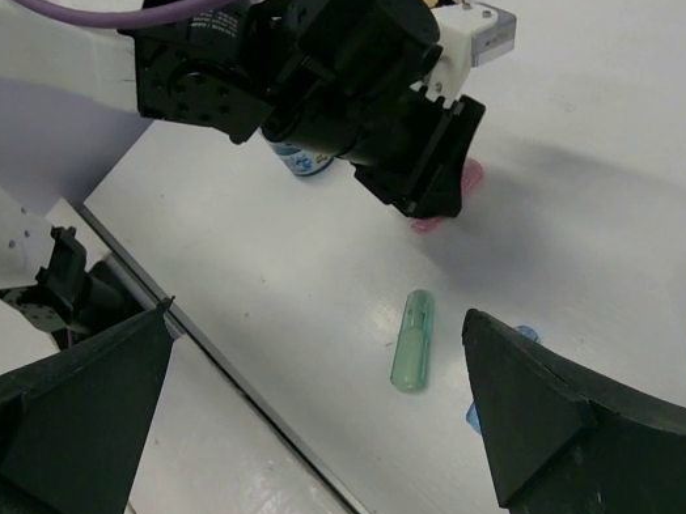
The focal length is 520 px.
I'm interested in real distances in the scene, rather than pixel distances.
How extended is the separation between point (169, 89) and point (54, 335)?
480mm

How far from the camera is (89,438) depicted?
0.330 feet

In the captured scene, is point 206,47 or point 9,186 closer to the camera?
point 206,47

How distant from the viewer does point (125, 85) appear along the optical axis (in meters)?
0.28

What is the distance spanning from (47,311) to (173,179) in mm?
258

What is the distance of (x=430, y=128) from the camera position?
35.9 centimetres

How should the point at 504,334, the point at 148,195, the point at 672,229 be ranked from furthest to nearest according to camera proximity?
the point at 148,195 → the point at 672,229 → the point at 504,334

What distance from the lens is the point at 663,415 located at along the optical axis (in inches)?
2.96

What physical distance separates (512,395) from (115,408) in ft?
0.28

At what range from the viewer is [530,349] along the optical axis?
10.9 centimetres

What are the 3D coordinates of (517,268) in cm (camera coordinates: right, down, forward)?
(14.2, 0.9, 41.9)

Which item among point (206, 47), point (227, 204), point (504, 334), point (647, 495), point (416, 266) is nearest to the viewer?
point (647, 495)

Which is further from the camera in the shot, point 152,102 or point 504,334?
point 152,102

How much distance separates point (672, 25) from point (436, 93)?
0.28 meters

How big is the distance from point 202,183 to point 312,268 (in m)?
0.23

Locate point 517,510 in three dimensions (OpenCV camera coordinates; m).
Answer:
(0.036, 0.053, 0.106)

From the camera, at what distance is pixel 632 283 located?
37.5 cm

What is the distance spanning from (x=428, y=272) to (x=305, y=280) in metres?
0.13

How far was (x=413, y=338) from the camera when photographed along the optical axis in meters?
0.42

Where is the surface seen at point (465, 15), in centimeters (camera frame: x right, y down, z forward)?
(7.9, -15.7, 33.1)

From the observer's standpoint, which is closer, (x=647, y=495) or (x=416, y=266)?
(x=647, y=495)

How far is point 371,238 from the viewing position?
0.50 metres

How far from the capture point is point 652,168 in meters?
0.41
